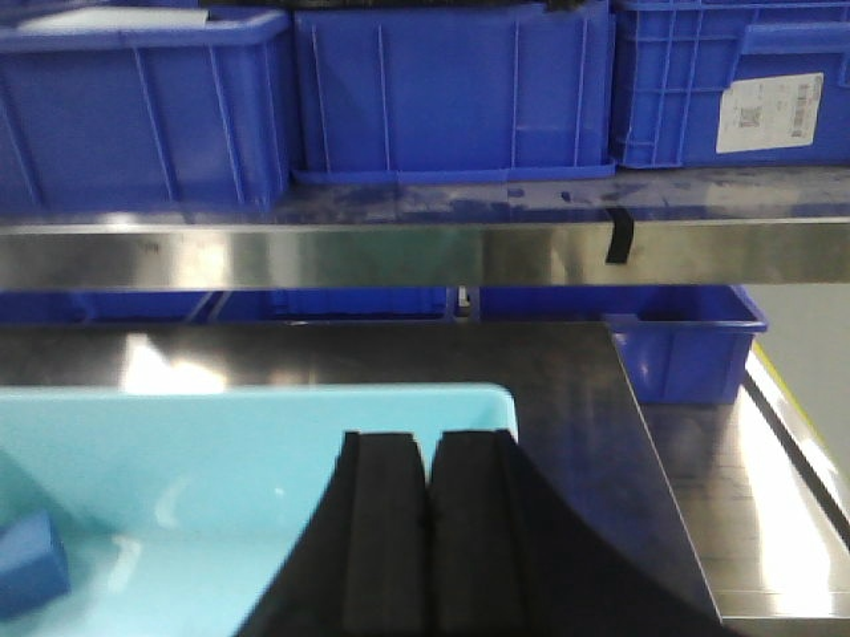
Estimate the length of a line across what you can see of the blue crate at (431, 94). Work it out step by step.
True size ≈ 31.6 cm
Edge pixels: (302, 99), (608, 88)
Size in the image = √((608 − 302)² + (99 − 88)²) = 306 px
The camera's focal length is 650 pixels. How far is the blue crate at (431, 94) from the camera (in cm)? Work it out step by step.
Depth = focal length × true size ÷ size in the image = 650 × 31.6 ÷ 306 = 67.1 cm
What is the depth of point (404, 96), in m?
0.680
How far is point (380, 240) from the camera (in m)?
0.559
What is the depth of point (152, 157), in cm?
61.0
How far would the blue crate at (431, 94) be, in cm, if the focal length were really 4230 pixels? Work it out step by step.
Depth = focal length × true size ÷ size in the image = 4230 × 31.6 ÷ 306 = 436.8 cm
